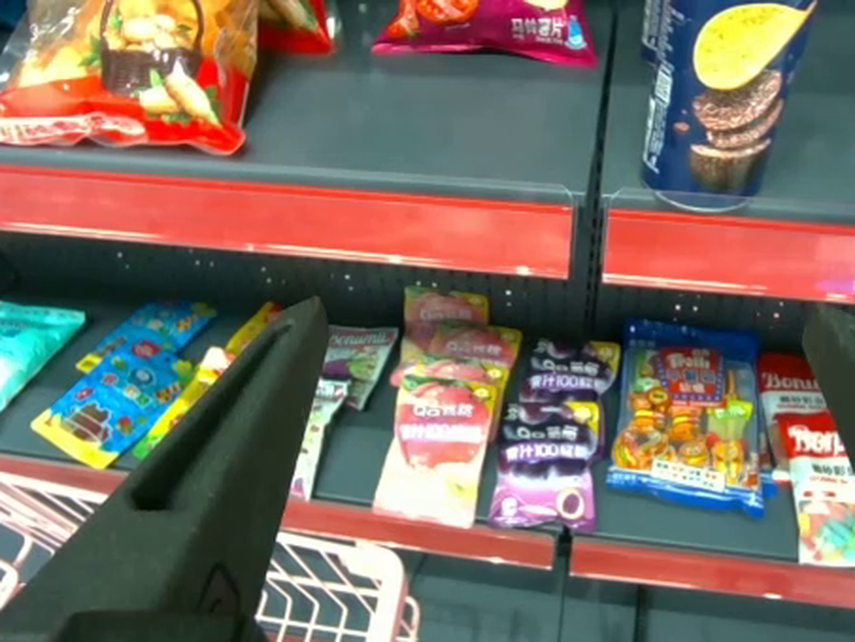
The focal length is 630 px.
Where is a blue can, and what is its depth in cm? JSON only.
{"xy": [733, 40], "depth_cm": 26.8}
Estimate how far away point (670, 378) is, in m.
0.71
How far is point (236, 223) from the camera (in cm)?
37.4
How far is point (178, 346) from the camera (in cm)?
82.2
